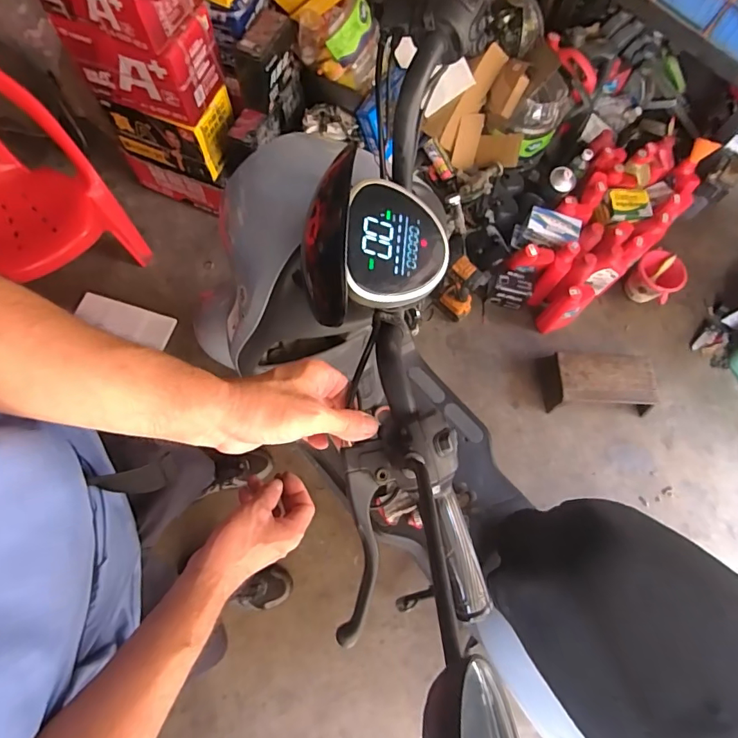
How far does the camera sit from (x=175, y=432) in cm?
33.2

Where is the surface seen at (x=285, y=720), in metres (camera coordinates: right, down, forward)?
(-0.217, 0.907, 1.206)

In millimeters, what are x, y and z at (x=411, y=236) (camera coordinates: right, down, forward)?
(42, -129, 450)

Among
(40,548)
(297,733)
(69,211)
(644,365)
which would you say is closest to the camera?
(40,548)

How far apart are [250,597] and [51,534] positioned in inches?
40.79

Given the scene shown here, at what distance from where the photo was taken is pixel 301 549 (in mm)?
1341

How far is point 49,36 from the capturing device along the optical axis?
1432 millimetres

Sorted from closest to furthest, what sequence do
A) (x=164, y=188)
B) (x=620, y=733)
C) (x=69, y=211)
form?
1. (x=620, y=733)
2. (x=69, y=211)
3. (x=164, y=188)

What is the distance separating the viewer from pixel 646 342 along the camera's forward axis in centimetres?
165.1

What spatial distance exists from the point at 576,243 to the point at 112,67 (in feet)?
4.665

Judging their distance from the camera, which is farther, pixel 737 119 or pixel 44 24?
pixel 737 119

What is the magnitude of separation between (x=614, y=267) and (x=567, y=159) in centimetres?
54.3

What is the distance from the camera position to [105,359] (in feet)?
0.992

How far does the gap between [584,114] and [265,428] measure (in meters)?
1.949

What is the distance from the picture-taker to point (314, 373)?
14.36 inches

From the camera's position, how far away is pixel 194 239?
5.246 ft

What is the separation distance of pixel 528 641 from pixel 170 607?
0.488 m

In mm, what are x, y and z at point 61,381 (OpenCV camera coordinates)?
(-197, 8, 294)

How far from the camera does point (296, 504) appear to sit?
0.492 metres

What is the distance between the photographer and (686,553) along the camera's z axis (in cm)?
64.0

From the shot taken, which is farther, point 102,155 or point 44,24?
point 102,155

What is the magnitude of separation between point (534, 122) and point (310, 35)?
30.27 inches

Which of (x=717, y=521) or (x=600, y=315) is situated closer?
(x=717, y=521)
